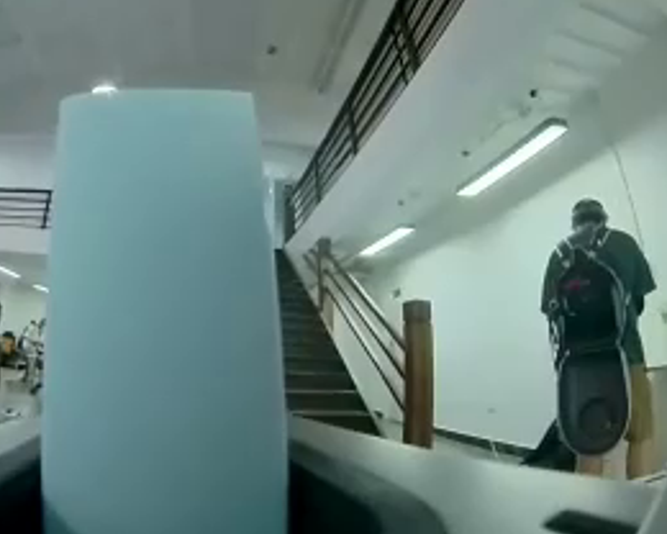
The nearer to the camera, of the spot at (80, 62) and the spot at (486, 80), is the spot at (486, 80).
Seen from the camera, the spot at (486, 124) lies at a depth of 3.17 meters.
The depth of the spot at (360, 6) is 5.68 meters.
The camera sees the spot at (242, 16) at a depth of 5.31 meters.
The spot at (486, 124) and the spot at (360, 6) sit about 3.90 meters from each other.
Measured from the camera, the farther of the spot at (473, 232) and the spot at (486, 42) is the spot at (473, 232).
